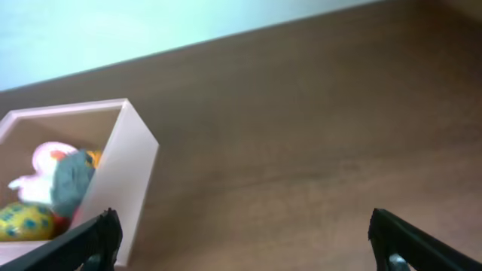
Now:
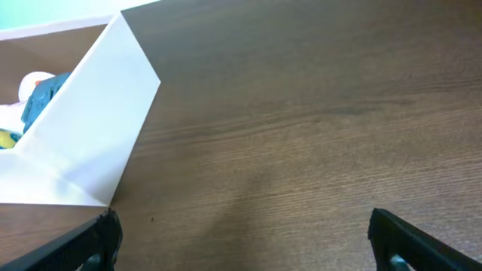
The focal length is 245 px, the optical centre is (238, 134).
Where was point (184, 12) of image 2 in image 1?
[173, 69]
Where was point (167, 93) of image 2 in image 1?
[165, 156]
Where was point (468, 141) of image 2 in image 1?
[396, 201]
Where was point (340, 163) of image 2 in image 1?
[306, 222]
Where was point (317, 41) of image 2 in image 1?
[288, 106]
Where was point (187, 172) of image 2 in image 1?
[189, 233]
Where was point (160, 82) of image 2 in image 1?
[159, 145]
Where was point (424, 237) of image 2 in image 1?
on the gripper
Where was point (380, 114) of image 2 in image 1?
[336, 178]
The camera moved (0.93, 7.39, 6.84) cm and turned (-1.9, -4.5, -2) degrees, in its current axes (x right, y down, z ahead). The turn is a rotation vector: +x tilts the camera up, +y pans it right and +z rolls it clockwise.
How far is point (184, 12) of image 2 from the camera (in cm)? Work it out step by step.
Same point in image 1: (173, 69)
Lens distortion: small
Corrected for the turn = (173, 69) rotated by (1.9, 4.5, 2) degrees = (195, 60)
Parallax in y = 60 − 12 = 48 px
Pixels from centre = 60 − 134 = -74 px
Depth = (focal length × move down − pixels from centre × move ahead) / parallax = (245 × 7.39 − (-74) × 6.84) / 48 = (1810.55 − (-506.16)) / 48 = 2316.71 / 48 = 48.3 cm
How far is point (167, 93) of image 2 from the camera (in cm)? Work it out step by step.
Same point in image 1: (165, 156)
Lens distortion: small
Corrected for the turn = (165, 156) rotated by (1.9, 4.5, 2) degrees = (185, 145)
Parallax in y = 145 − 93 = 52 px
Pixels from centre = 145 − 134 = 11 px
Depth = (focal length × move down − pixels from centre × move ahead) / parallax = (245 × 7.39 − 11 × 6.84) / 52 = (1810.55 − 75.24) / 52 = 1735.31 / 52 = 33.4 cm
